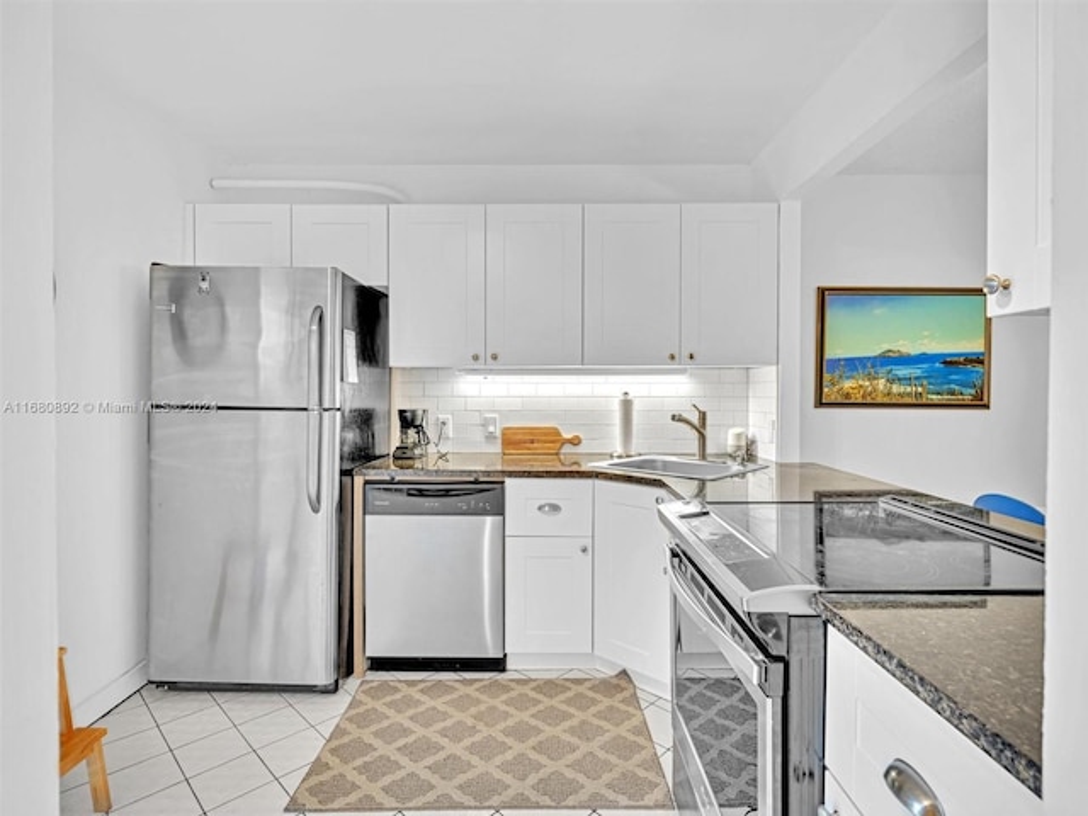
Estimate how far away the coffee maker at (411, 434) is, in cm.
352.7
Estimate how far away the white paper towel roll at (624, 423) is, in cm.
367.8
